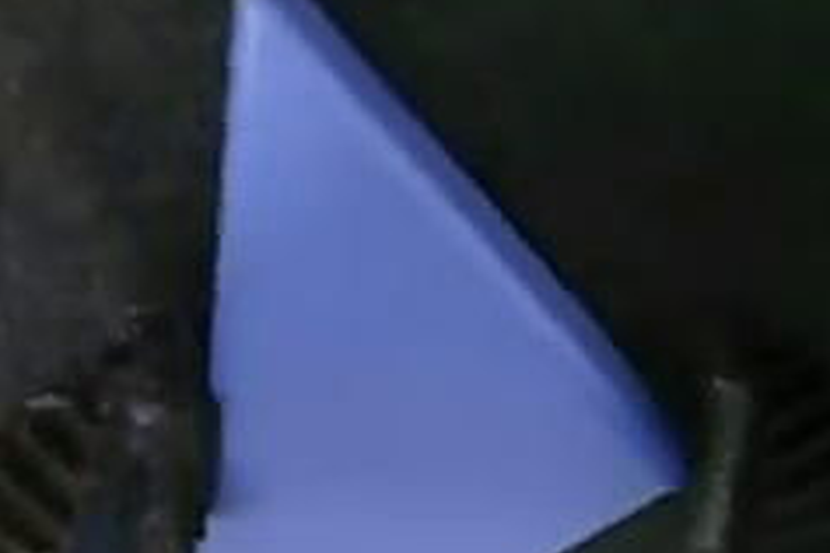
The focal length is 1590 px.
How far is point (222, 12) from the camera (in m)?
0.107
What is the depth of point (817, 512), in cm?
10.5
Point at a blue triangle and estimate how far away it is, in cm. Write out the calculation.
Location: (439, 425)
Opposite edges: (210, 353), (640, 384)
Apparent size = sqrt((640 - 210)^2 + (384 - 353)^2) = 431 px
Physical size: about 3.2 cm
Distance from the camera = focal length * physical size / apparent size = 1590 * 3.2 / 431 = 11.8 cm
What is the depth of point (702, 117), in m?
0.107
